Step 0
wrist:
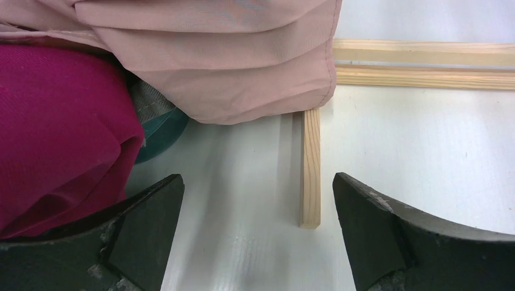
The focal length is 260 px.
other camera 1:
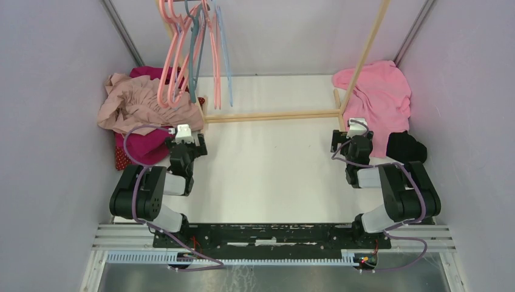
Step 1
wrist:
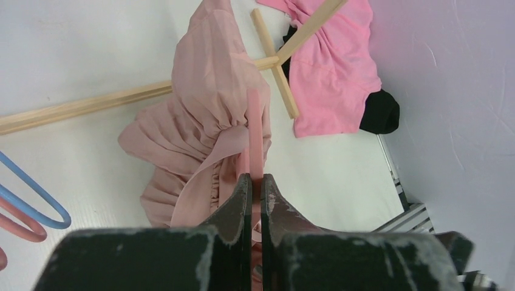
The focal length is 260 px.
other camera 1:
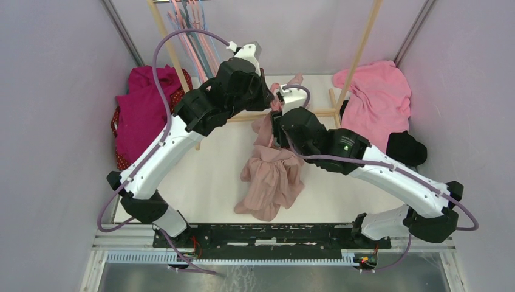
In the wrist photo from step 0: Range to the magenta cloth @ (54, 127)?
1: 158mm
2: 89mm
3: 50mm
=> 2
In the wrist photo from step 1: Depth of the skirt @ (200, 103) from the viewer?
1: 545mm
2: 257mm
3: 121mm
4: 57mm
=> 2
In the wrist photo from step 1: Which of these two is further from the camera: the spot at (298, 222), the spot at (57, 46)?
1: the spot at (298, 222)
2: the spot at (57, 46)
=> 2
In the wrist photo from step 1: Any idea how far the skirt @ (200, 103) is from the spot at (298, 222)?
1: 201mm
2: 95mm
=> 1
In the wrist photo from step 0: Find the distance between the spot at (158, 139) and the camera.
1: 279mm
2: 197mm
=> 2
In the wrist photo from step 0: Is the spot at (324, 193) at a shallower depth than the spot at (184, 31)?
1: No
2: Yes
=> 1
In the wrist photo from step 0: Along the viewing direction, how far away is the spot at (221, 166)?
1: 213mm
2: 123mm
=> 1
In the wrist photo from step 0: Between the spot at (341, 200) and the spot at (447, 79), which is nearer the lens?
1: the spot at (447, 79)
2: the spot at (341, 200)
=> 2
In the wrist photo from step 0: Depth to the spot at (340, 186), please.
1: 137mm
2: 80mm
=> 1
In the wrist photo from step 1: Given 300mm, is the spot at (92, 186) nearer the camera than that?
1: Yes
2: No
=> 2
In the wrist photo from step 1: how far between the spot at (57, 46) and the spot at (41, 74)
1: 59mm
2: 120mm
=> 1
